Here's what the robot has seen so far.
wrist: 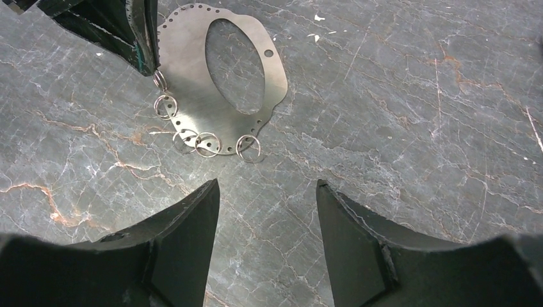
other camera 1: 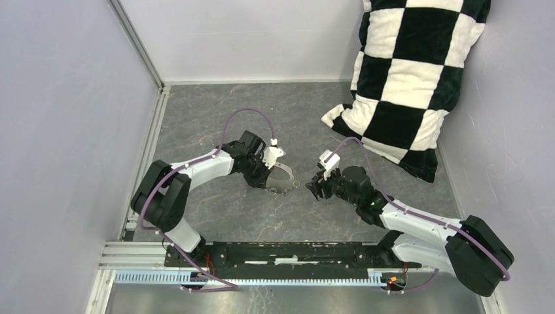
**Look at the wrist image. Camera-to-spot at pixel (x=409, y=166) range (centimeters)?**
23.6 centimeters

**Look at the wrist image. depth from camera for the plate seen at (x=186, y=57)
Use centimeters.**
27.4 centimeters

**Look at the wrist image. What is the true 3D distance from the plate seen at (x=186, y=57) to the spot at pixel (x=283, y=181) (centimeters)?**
15.7 centimeters

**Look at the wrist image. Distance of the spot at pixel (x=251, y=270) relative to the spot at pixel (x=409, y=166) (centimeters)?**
15.7 centimeters

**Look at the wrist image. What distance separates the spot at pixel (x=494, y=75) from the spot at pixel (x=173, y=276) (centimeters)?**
31.8 centimeters

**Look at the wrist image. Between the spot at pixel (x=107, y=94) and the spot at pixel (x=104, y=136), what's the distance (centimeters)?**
4.4 centimeters

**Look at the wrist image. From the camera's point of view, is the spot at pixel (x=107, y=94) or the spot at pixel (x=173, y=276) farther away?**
The spot at pixel (x=107, y=94)

